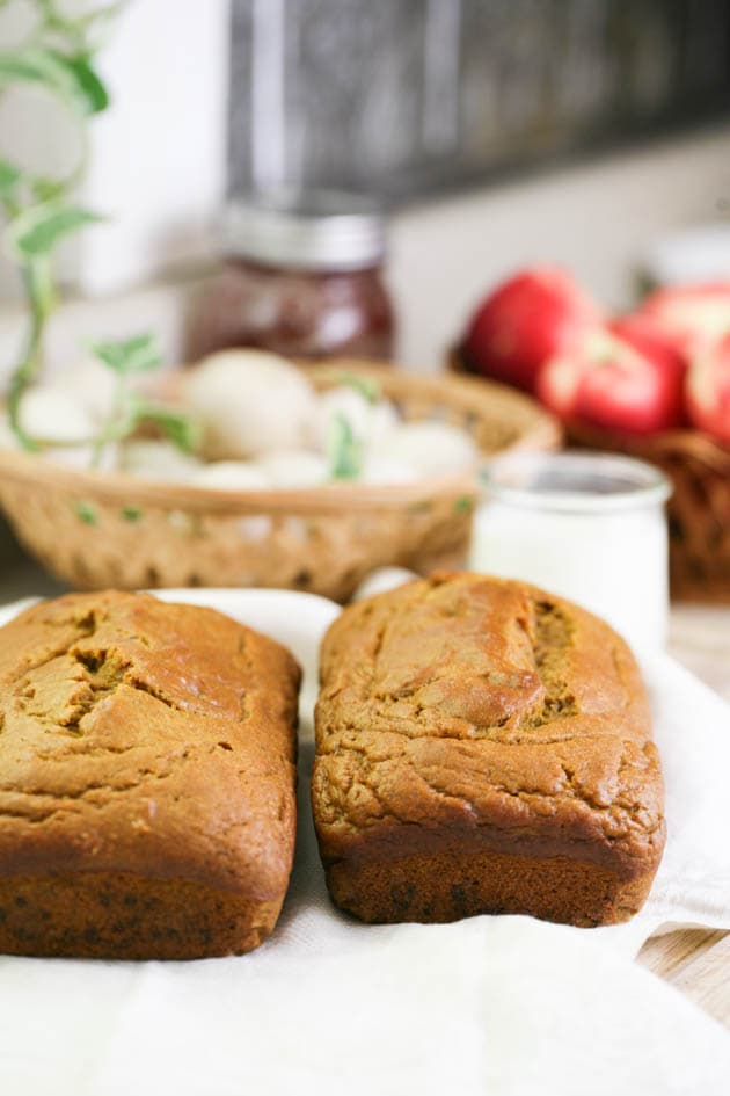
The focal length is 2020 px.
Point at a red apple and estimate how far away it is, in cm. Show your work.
Pixel: (612, 386)
Edge pixels: (541, 370), (681, 404)
Span in the image = sqrt((681 - 541)**2 + (404 - 370)**2) = 144 px
Actual span ~ 5.8 cm
Distance from the camera = focal length * actual span / span in the image = 2020 * 5.8 / 144 = 81.4 cm
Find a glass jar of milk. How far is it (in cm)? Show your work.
Pixel: (581, 534)
Edge pixels: (483, 473), (666, 589)
Span in the image = sqrt((666 - 483)**2 + (589 - 473)**2) = 217 px
Actual span ~ 7.5 cm
Distance from the camera = focal length * actual span / span in the image = 2020 * 7.5 / 217 = 69.8 cm
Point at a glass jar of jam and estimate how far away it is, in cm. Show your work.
Pixel: (299, 280)
Edge pixels: (195, 307), (382, 256)
Span in the image = sqrt((382 - 195)**2 + (307 - 256)**2) = 194 px
Actual span ~ 8.3 cm
Distance from the camera = focal length * actual span / span in the image = 2020 * 8.3 / 194 = 86.4 cm
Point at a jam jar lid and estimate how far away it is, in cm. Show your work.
Pixel: (305, 230)
Edge pixels: (218, 225), (385, 233)
Span in the image = sqrt((385 - 218)**2 + (233 - 225)**2) = 167 px
Actual span ~ 7.1 cm
Distance from the camera = focal length * actual span / span in the image = 2020 * 7.1 / 167 = 85.9 cm
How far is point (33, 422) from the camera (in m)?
0.74
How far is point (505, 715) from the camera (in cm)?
56.8
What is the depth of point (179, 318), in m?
0.93
